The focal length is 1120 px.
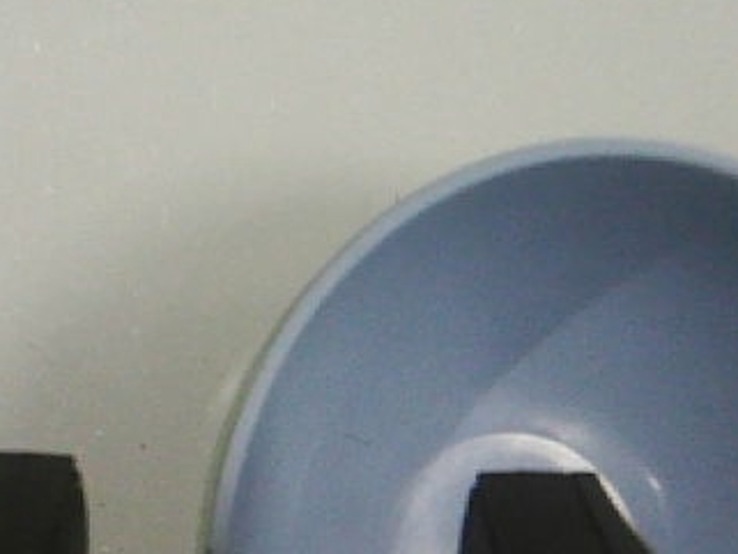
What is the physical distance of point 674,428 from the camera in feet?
0.710

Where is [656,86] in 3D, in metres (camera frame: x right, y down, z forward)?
(0.061, -0.041, 0.247)

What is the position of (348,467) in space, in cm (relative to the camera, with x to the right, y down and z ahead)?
(-0.4, 3.3, 19.6)

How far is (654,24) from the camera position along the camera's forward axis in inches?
9.76

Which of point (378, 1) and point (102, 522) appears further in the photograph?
point (378, 1)

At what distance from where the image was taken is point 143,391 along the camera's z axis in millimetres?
219

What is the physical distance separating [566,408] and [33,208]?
11.1 cm

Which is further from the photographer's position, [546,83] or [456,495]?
[546,83]

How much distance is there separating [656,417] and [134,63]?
12.3cm

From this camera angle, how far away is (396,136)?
9.25 inches

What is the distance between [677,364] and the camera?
212mm

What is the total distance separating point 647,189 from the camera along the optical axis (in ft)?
0.595

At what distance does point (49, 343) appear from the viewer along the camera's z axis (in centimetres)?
21.7

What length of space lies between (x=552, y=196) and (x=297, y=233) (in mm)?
65

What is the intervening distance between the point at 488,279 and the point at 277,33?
0.075 meters

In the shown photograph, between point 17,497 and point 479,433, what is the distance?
12.3cm

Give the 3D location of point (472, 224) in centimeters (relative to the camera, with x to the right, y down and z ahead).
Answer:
(1.6, -0.8, 18.0)

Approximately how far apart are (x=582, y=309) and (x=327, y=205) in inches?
2.22

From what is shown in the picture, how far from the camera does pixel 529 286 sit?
0.654 feet

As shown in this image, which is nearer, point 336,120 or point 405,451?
point 405,451

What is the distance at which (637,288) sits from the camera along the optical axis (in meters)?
0.203
